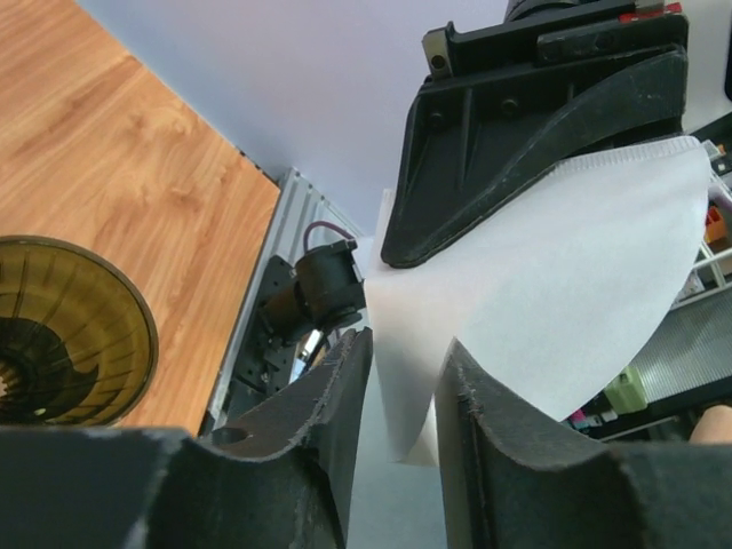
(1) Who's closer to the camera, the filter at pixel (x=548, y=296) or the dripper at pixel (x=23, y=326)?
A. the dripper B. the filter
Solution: B.
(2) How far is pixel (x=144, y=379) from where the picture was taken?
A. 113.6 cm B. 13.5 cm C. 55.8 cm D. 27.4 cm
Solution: D.
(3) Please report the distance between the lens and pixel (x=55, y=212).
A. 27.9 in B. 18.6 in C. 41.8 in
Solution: B.
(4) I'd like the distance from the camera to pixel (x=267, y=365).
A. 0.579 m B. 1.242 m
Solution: A.
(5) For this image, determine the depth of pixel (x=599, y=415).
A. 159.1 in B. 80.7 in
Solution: A.
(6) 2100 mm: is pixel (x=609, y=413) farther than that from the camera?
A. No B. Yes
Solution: B.
